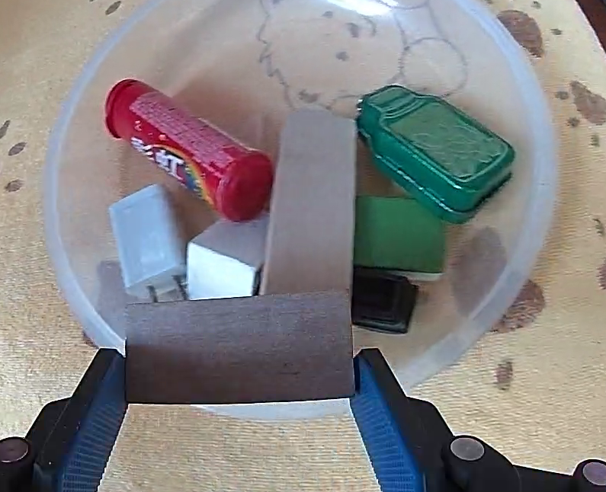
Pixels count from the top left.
Question: Which is the more faraway one, point (x=230, y=350) or point (x=548, y=372)?
Answer: point (x=548, y=372)

Question: Camera-to-point (x=115, y=60) range?
Answer: 21.8 centimetres

Question: Which is the closer of the two, point (x=479, y=475) or point (x=255, y=359)?
Answer: point (x=479, y=475)

Question: Find the depth of point (x=605, y=305).
Answer: 17.3 centimetres

